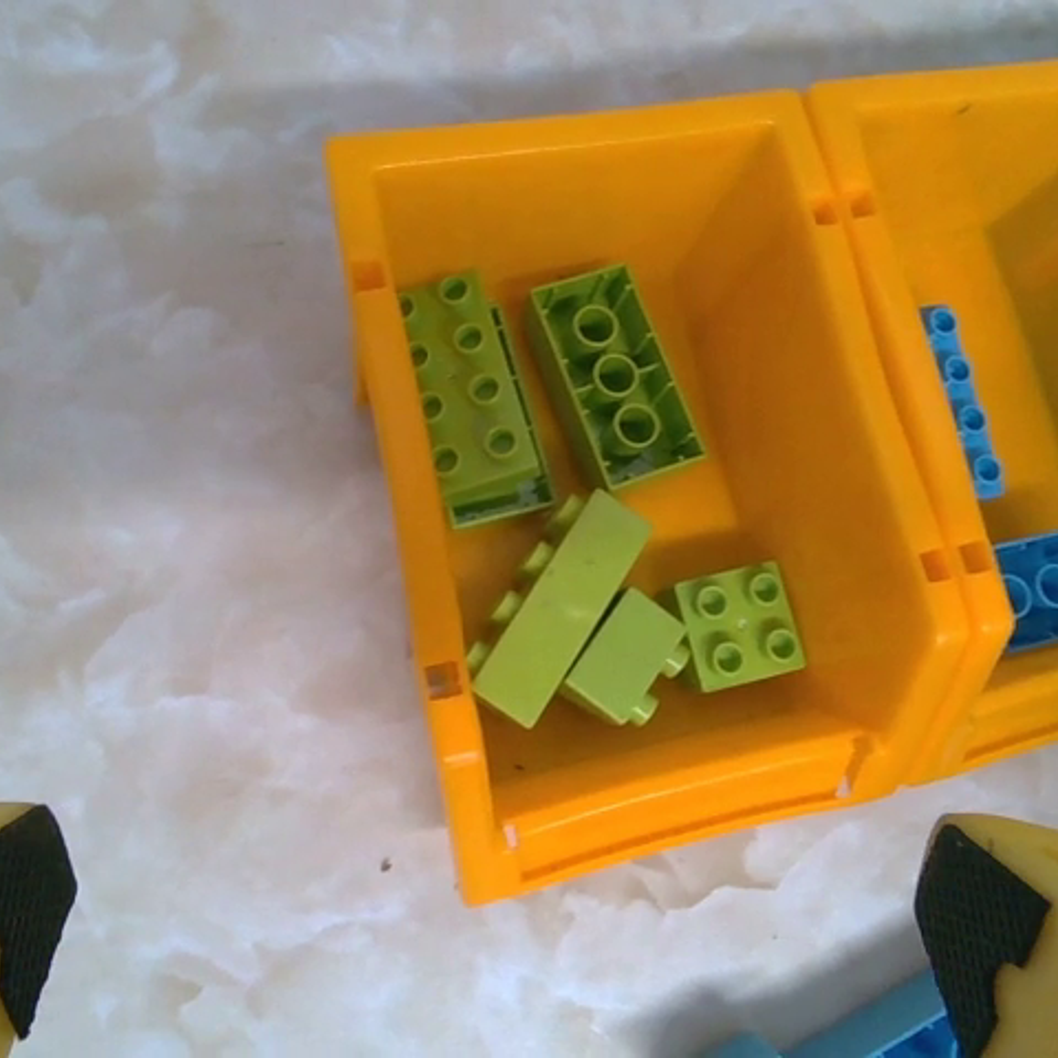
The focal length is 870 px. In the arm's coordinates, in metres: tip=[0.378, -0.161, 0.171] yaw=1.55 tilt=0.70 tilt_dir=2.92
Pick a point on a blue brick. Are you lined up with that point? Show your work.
Blue brick: at (1054, 571)
Where the gripper would land if lowered straight down: (396, 780)
Offset right in the image ≈ 0.192 m
Offset up in the image ≈ 0.062 m
Image right, in the arm's axes = (cos(yaw), sin(yaw)) = (cos(1.55), sin(1.55)) = (0.021, 1.000)
Image up, in the arm's axes = (-sin(yaw), cos(yaw)) = (-1.000, 0.021)
Move = offset right * image right + offset up * image up = 0.192 * (0.021, 1.000) + 0.062 * (-1.000, 0.021) = (-0.058, 0.193) m
Target = tip + move = (0.378, -0.161) + (-0.058, 0.193) = (0.320, 0.032) m
Distance to move = sqrt((-0.058)^2 + 0.193^2) = 0.202 m
Lined up (within 0.02 m)? 0.202 >= 0.02, so no
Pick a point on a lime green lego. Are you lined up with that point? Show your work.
Lime green lego: at (574, 571)
Where the gripper would land if lowered straight down: (396, 780)
Offset right in the image ≈ 0.042 m
Offset up in the image ≈ 0.055 m
Image right, in the arm's axes = (cos(yaw), sin(yaw)) = (cos(1.55), sin(1.55)) = (0.021, 1.000)
Image up, in the arm's axes = (-sin(yaw), cos(yaw)) = (-1.000, 0.021)
Move = offset right * image right + offset up * image up = 0.042 * (0.021, 1.000) + 0.055 * (-1.000, 0.021) = (-0.054, 0.043) m
Target = tip + move = (0.378, -0.161) + (-0.054, 0.043) = (0.324, -0.118) m
Distance to move = sqrt((-0.054)^2 + 0.043^2) = 0.069 m
Lined up (within 0.02 m)? 0.069 >= 0.02, so no
